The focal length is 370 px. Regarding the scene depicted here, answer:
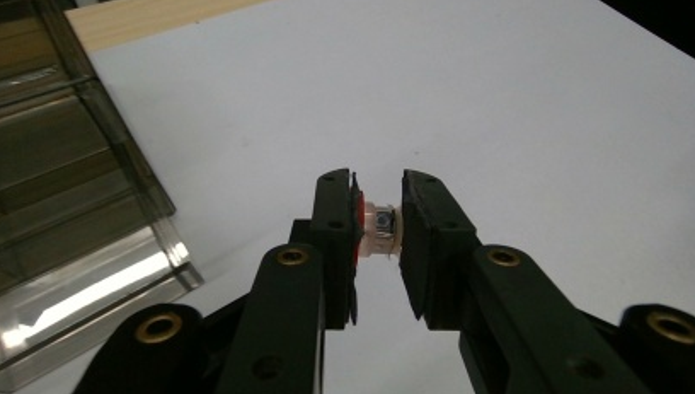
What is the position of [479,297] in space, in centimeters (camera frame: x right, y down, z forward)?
(2.6, 2.0, 7.2)

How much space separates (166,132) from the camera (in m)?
0.26

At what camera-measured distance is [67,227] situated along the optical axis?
180mm

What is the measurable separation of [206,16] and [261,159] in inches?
6.94

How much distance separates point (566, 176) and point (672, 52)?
235 mm

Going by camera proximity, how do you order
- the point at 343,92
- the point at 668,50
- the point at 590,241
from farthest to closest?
the point at 668,50
the point at 343,92
the point at 590,241

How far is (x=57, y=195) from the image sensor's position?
6.32 inches

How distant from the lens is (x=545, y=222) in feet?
0.81

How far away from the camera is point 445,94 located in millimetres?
303

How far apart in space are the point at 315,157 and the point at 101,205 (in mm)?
128

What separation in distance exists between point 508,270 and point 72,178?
176 millimetres

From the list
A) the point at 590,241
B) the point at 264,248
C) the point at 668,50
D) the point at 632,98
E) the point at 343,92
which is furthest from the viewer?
the point at 668,50

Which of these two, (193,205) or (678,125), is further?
(678,125)

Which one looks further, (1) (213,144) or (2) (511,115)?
(2) (511,115)

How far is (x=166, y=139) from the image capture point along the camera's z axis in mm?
254

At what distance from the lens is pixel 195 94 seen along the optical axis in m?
0.28

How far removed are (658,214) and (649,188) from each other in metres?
0.02

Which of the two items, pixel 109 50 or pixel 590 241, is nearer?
pixel 590 241

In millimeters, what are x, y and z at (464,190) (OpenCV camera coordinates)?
(80, -5, 254)

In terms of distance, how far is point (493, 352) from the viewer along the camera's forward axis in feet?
0.23

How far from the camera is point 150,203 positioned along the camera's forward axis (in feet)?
0.67

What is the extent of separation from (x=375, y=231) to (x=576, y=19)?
41.4 centimetres

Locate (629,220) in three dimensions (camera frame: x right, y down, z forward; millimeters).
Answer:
(196, 17, 253)
